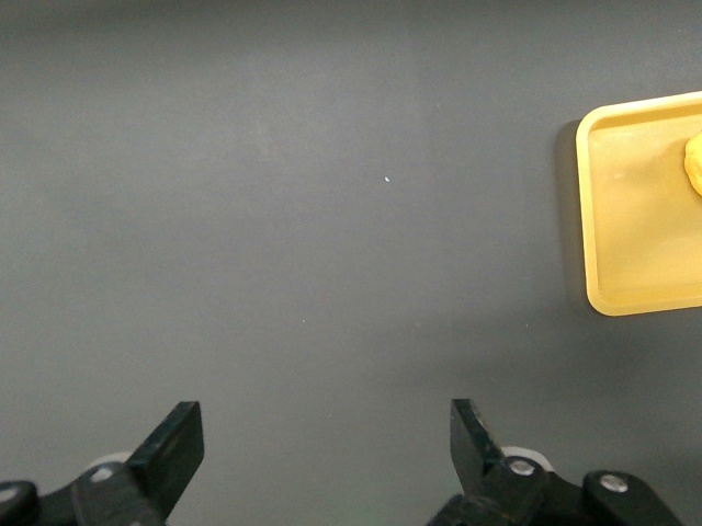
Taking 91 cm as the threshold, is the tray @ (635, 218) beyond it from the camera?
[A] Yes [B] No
[B] No
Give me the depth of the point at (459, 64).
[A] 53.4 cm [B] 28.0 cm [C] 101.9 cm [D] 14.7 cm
[A] 53.4 cm
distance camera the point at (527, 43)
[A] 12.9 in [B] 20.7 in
[B] 20.7 in
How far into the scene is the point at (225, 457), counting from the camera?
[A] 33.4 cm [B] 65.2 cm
[B] 65.2 cm
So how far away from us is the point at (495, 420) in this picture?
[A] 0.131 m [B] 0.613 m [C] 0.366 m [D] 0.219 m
[B] 0.613 m
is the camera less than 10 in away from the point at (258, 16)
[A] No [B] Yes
[A] No
